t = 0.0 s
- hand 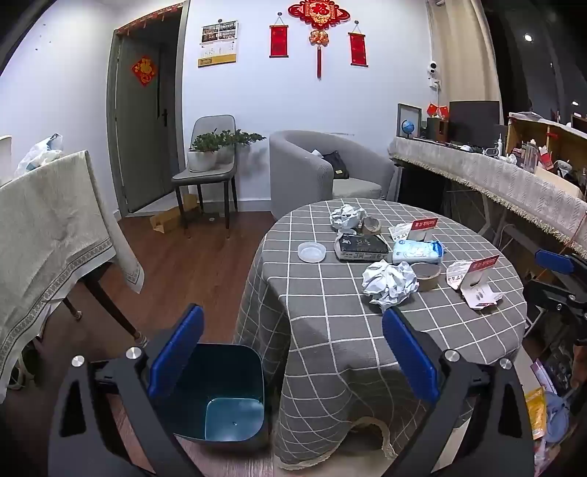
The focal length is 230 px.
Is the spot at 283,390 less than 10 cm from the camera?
No
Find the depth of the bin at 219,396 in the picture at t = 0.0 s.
The camera is 55 cm from the bin at 219,396 in the picture at t = 0.0 s.
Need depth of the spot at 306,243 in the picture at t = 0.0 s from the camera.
Its depth is about 36 cm.
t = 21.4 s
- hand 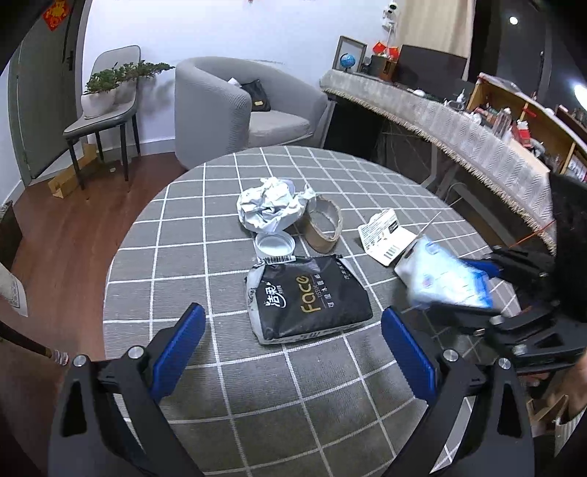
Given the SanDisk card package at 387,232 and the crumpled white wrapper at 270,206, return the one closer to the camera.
The crumpled white wrapper is closest.
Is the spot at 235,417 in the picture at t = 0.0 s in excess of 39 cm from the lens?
Yes
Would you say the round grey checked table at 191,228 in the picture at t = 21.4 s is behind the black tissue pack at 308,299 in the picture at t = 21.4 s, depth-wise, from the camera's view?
Yes
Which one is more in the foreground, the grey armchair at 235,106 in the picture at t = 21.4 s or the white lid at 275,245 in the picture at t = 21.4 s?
The white lid.
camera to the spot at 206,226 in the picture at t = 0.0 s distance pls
Somewhere near 163 cm.
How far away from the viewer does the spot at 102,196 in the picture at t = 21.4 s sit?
About 91 cm.
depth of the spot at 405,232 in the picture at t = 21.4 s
The depth is 23 cm.
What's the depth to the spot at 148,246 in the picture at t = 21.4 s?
16 cm or so.
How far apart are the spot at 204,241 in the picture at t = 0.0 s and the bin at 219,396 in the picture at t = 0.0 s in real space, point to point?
I get 107 cm.
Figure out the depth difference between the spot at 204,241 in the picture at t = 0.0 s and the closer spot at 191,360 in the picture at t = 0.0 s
Close to 98 cm.
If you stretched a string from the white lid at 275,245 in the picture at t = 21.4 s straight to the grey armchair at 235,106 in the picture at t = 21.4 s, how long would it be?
My estimate is 68 cm.
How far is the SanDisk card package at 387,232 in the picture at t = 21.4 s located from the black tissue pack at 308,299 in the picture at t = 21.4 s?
Straight line: 14 cm.
